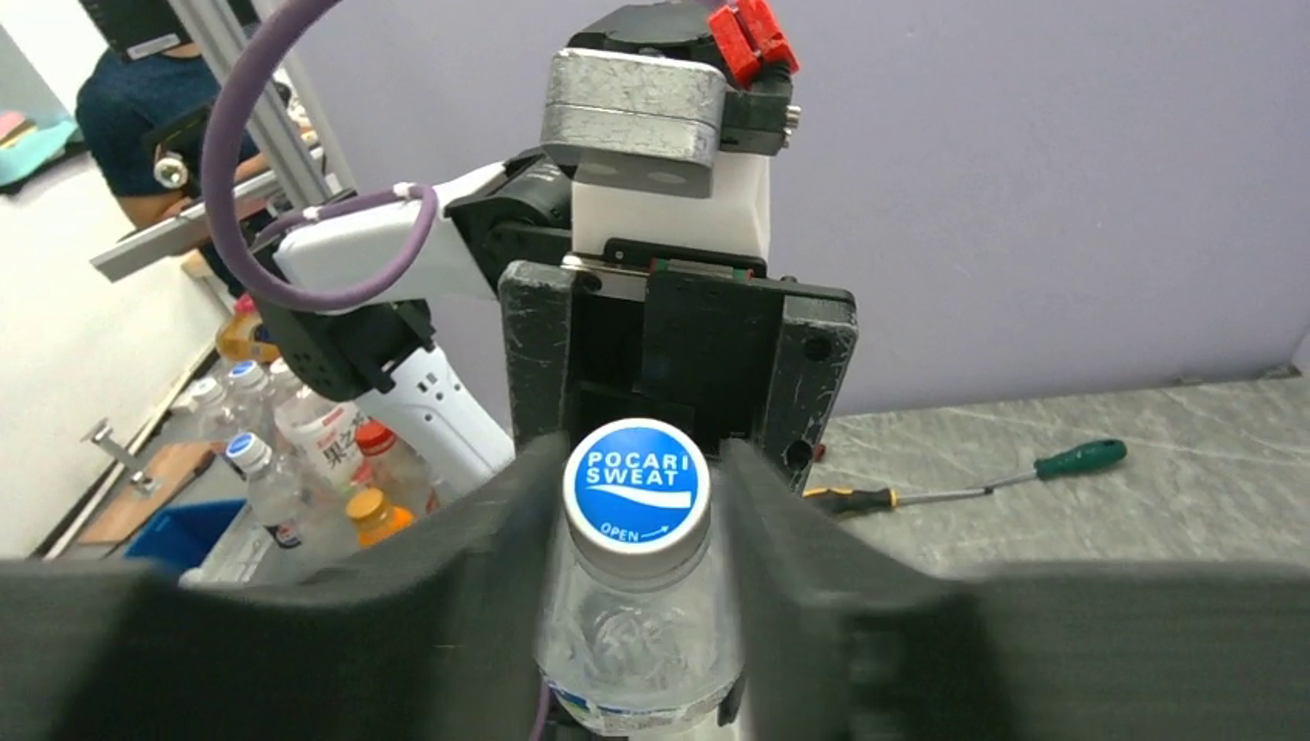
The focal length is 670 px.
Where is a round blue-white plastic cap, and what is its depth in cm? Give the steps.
Position in the image: (638, 470)
Edge pixels: (636, 419), (636, 578)
Apparent span = 578 - 419 = 159 px
Actual span ≈ 3.1 cm
Distance = focal length × actual span / apparent span = 670 × 3.1 / 159 = 13.1 cm
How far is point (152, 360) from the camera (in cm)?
269.7
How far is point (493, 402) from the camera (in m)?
0.863
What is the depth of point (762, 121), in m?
0.161
